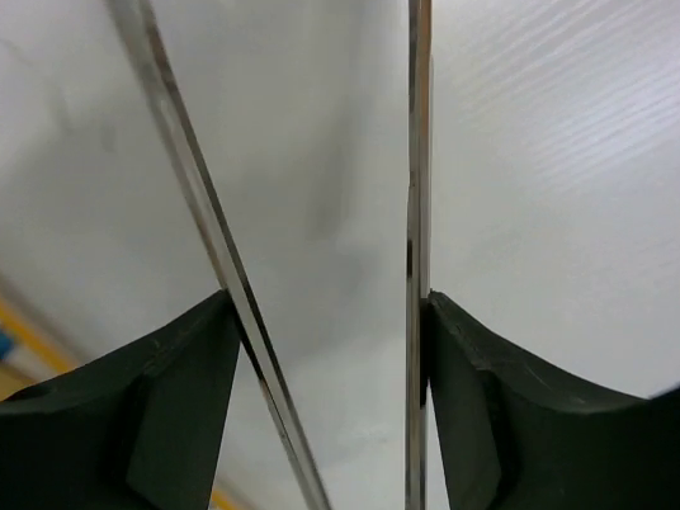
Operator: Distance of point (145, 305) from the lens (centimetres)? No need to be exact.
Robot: 20 cm.
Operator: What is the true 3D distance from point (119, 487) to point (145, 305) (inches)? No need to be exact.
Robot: 5 in.
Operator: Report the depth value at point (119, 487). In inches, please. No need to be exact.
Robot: 3 in.
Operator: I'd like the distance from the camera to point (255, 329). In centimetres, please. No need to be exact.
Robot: 20 cm.
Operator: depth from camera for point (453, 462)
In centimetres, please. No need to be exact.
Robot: 10 cm.
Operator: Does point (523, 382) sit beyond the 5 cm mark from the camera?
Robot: Yes.
